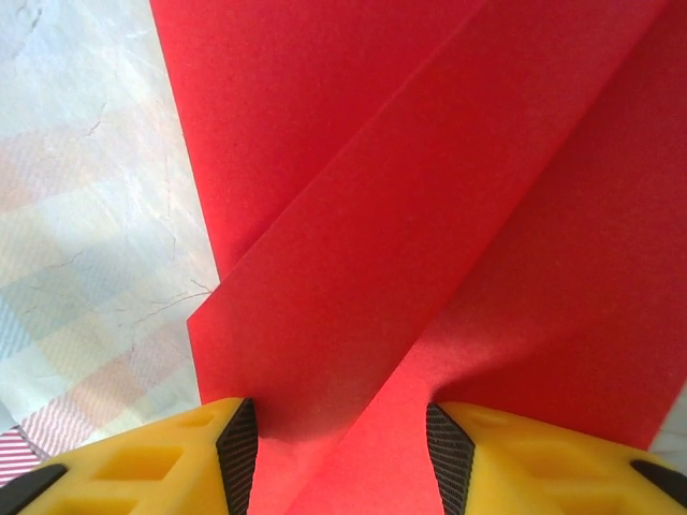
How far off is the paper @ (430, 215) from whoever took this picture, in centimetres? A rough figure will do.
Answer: 6
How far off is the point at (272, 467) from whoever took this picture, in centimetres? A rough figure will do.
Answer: 11
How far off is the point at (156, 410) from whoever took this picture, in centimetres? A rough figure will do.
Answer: 20
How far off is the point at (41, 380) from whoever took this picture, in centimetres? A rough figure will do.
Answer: 32
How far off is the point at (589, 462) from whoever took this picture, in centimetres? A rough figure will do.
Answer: 6
